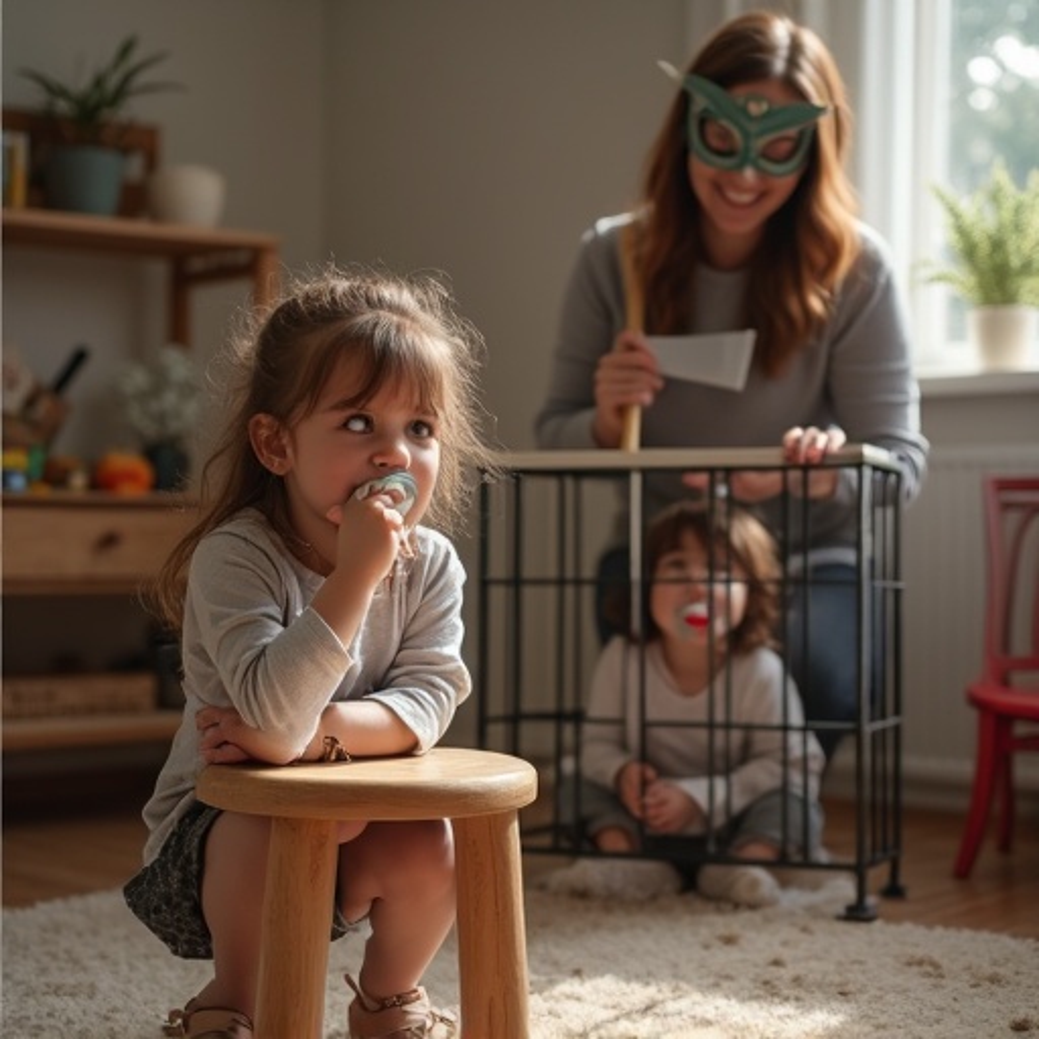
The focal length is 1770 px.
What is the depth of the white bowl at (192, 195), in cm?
336.9
